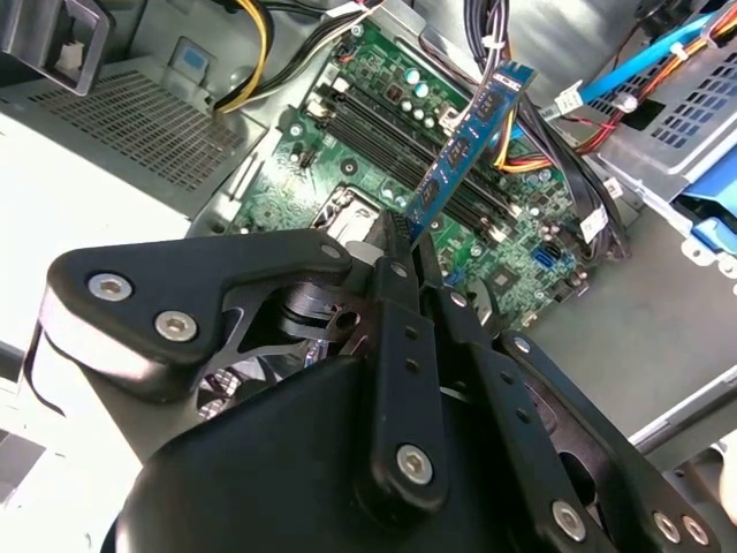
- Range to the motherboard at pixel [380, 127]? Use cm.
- 29.5 centimeters
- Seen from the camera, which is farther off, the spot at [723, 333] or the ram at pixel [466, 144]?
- the spot at [723, 333]
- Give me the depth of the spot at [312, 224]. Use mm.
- 333 millimeters
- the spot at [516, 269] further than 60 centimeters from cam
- no
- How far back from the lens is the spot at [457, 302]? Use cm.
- 13.0 centimeters
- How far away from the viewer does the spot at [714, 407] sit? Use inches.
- 8.2 inches
